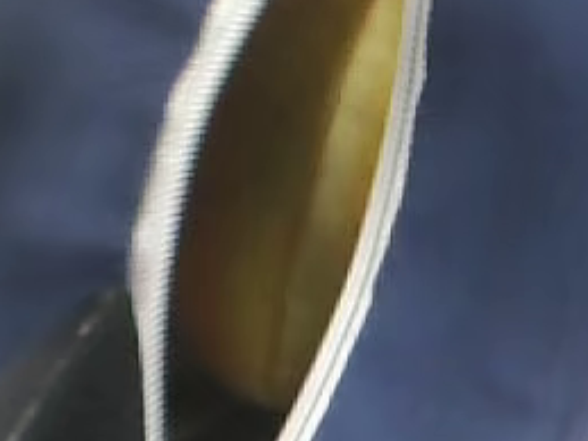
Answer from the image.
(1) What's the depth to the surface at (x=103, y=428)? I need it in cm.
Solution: 10.9 centimetres
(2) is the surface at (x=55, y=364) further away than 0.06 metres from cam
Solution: yes
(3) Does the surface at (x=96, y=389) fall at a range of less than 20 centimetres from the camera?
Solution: yes
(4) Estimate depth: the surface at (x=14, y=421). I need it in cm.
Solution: 9.4 centimetres
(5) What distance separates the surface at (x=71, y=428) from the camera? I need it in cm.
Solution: 10.0 centimetres
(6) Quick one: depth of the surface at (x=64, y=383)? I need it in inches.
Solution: 3.9 inches
